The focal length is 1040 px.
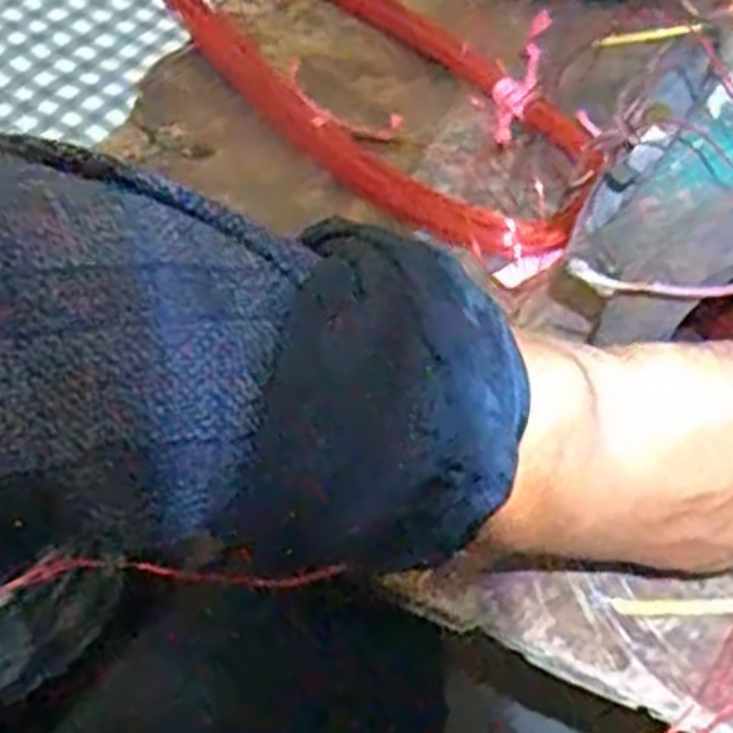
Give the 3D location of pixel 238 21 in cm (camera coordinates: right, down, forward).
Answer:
(-8.1, -21.8, 65.7)

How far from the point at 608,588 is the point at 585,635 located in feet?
0.077

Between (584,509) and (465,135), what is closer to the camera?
(584,509)

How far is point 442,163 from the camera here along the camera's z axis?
586 millimetres

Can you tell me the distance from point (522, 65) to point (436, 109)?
0.190 ft

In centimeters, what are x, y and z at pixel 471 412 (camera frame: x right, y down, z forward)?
(2.7, 1.2, 26.9)

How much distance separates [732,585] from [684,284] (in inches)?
6.41

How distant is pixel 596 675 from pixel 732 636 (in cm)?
5.8

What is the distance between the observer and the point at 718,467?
338 millimetres

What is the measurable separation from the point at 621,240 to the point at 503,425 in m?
0.105

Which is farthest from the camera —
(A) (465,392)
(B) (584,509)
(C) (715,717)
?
(C) (715,717)

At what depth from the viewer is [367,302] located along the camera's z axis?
0.876 ft

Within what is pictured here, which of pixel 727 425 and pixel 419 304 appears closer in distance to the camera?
pixel 419 304

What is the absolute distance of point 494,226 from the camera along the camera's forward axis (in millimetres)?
536

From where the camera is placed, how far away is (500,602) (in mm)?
414

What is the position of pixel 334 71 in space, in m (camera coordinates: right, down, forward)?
(-0.019, -0.180, 0.630)

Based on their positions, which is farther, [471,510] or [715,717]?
[715,717]

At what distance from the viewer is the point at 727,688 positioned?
0.398m

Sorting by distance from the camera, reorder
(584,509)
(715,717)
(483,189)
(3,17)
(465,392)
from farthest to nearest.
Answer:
(3,17)
(483,189)
(715,717)
(584,509)
(465,392)

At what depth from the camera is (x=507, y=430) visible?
10.84 inches

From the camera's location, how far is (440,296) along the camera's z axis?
276 millimetres

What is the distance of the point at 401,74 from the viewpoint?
2.039 ft
